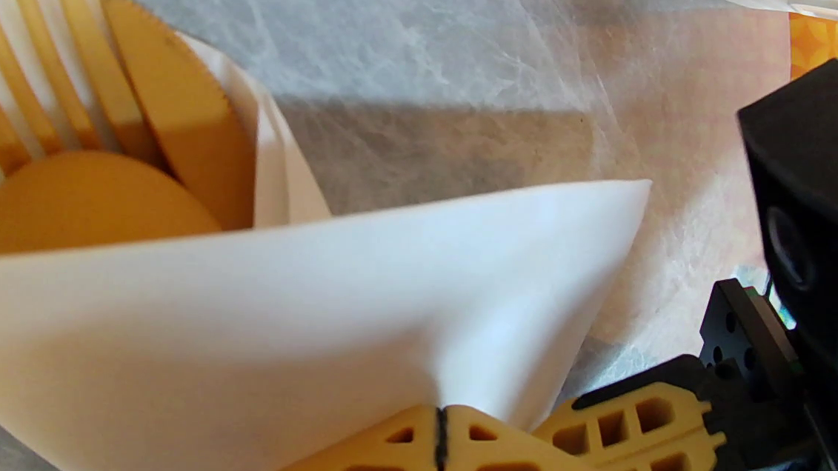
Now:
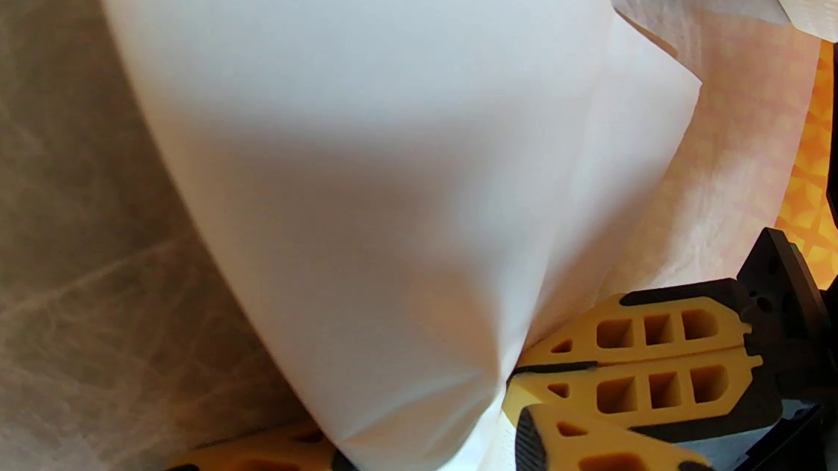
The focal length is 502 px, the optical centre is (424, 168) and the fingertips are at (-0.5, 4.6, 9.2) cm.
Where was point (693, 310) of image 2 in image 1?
[647, 400]
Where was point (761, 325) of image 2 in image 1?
[721, 396]
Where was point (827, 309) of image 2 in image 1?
[796, 353]
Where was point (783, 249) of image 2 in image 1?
[738, 301]
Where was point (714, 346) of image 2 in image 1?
[673, 433]
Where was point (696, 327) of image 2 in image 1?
[652, 418]
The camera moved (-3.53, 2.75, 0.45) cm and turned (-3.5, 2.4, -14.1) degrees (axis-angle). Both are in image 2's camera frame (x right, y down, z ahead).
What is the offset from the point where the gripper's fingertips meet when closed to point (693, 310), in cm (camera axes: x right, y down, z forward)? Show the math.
Match in image 1: (647, 400)
Lens distortion: too large to triangulate
Depth by eye ≈ 11.6 cm
Right of the camera ≈ 7.3 cm
Down from the camera ≈ 3.8 cm
From the fingertips = (right, down, depth) - fingertips = (7.3, 3.8, 11.6) - (-0.5, 4.6, 9.2) = (7.8, -0.8, 2.4) cm
Is that point where the fingertips would close? no
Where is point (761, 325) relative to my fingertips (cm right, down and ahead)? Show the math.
Match in image 1: (721, 396)
Lens distortion: too large to triangulate
Depth by eye ≈ 10.5 cm
Right of the camera ≈ 9.1 cm
Down from the camera ≈ 4.2 cm
From the fingertips = (right, down, depth) - fingertips = (9.1, 4.2, 10.5) - (-0.5, 4.6, 9.2) = (9.6, -0.4, 1.3) cm
Is that point where the fingertips would close? no
